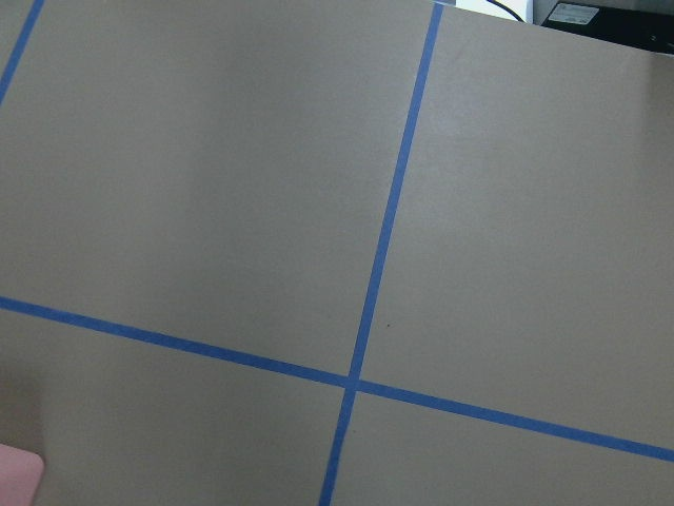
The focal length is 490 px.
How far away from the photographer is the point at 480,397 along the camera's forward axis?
16.97 inches

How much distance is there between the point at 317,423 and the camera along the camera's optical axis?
1.386 ft

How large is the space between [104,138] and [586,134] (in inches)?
18.67

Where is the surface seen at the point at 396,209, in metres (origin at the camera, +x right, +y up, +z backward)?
(0.057, 0.040, -0.464)

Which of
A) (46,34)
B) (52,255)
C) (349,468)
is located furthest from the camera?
(46,34)

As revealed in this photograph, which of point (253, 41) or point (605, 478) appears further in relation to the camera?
point (253, 41)

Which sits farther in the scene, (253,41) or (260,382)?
(253,41)

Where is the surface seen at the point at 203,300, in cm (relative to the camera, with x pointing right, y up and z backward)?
(-12.1, -4.5, -44.1)

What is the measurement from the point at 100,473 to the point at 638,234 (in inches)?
21.02

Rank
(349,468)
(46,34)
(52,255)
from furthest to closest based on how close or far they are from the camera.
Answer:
(46,34), (52,255), (349,468)

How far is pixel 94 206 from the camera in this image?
45.5cm

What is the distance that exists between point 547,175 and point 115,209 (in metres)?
0.41

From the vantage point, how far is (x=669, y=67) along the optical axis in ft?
1.66

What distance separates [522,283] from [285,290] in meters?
0.22

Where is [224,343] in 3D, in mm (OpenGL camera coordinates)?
(-100, -82, -434)

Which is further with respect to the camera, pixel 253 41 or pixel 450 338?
pixel 253 41

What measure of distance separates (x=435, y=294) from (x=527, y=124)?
0.648ft

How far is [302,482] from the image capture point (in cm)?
41.2

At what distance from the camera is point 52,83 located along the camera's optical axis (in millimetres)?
478

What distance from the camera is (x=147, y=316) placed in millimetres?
436

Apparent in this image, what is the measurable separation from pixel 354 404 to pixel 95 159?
1.094 feet

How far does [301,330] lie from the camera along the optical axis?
1.437ft

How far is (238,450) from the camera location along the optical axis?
0.42m
